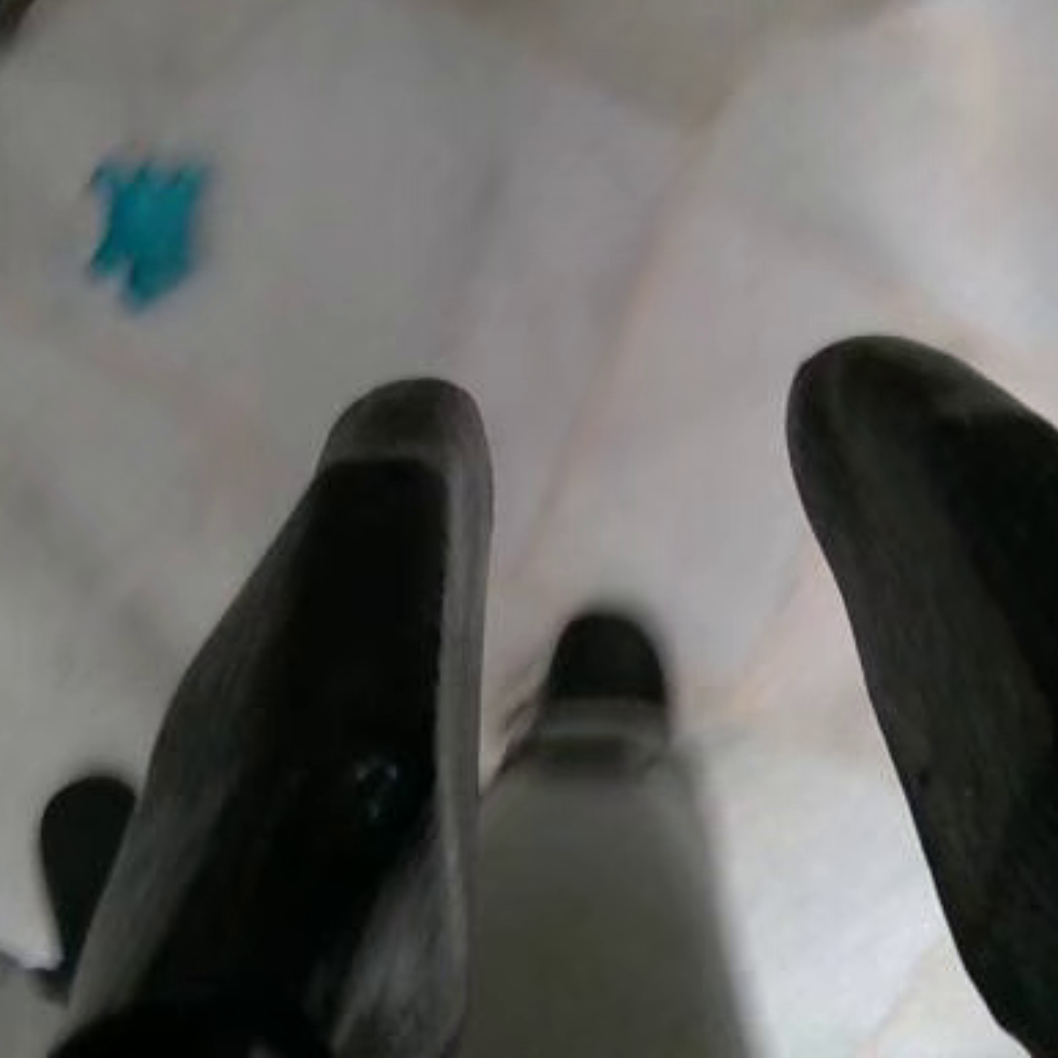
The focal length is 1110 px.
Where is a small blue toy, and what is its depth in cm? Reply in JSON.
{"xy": [148, 244], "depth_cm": 67.3}
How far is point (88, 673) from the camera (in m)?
0.656
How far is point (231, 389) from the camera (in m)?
0.665
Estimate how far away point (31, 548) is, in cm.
66.6
